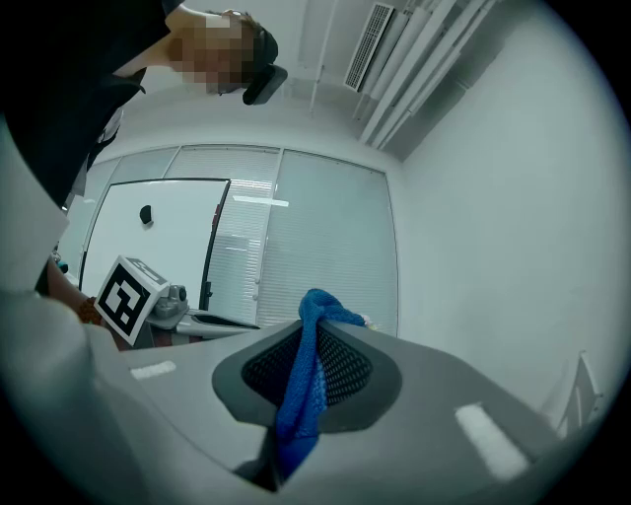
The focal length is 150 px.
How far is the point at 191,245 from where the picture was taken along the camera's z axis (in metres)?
0.591

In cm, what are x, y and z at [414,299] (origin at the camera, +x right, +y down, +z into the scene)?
(78.3, 39.9, 101.7)

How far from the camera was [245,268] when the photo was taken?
0.900 meters

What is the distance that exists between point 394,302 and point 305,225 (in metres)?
0.892

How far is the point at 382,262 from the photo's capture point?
3.535 feet

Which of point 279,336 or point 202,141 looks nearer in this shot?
point 279,336

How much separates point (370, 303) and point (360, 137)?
158.3cm

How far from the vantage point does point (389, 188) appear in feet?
4.097

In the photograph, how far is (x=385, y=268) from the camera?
1073 mm

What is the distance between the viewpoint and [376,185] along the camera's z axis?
1.245m

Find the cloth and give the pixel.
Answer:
(302, 395)

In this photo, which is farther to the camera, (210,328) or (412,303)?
(412,303)

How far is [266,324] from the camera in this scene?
0.851m

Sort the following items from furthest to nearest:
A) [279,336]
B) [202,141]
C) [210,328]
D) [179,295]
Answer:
1. [202,141]
2. [179,295]
3. [210,328]
4. [279,336]

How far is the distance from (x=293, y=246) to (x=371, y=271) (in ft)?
1.937

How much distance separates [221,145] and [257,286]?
1258 mm

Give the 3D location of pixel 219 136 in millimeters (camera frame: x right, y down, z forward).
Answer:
(-899, -1053, 1055)

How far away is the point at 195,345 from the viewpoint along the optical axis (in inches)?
2.05
